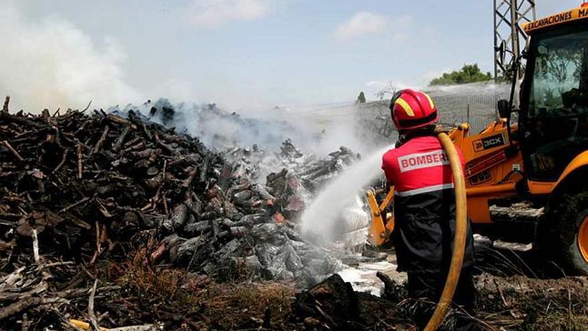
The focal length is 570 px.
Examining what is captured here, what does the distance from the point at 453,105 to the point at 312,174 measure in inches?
398

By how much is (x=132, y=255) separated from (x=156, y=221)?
3.74 feet

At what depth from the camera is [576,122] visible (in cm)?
642

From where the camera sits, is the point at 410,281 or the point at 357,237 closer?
the point at 410,281

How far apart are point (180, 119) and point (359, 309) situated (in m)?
10.7

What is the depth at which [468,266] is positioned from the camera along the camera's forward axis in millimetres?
3748

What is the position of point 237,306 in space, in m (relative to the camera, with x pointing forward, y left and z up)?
(5.75, 0.57, -1.43)

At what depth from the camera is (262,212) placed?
9812 millimetres

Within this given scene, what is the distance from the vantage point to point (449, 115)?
20.6 m

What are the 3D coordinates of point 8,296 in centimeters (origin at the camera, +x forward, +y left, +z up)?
(489, 247, -113)

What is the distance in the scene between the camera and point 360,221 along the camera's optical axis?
9695mm

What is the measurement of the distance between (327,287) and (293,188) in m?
6.06

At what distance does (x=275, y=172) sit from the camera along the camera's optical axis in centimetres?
1278

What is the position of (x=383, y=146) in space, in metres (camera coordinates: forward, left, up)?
(17.66, -2.78, 0.58)

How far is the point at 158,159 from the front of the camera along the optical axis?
1022 cm

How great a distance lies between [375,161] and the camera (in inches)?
479

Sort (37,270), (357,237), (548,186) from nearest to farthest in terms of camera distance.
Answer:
1. (37,270)
2. (548,186)
3. (357,237)

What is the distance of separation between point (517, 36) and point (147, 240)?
14.2 metres

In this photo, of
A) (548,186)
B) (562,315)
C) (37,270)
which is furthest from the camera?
(548,186)

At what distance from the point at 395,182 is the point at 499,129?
14.0 feet

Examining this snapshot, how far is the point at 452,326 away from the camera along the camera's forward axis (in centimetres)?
372

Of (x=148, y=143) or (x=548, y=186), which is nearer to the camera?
(x=548, y=186)

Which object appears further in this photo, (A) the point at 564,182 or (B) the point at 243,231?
(B) the point at 243,231
